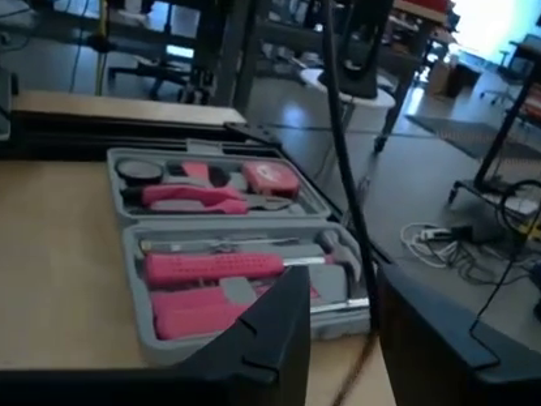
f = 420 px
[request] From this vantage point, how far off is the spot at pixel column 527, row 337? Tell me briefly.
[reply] 1.62 m from the camera.
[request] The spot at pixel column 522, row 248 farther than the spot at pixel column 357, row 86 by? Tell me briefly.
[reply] Approximately 0.49 m.
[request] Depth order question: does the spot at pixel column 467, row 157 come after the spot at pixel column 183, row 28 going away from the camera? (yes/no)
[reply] yes
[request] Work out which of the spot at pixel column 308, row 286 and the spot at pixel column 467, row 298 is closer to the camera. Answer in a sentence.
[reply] The spot at pixel column 308, row 286 is in front.
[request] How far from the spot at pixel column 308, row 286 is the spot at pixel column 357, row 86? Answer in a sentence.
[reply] The distance is about 1.60 m.
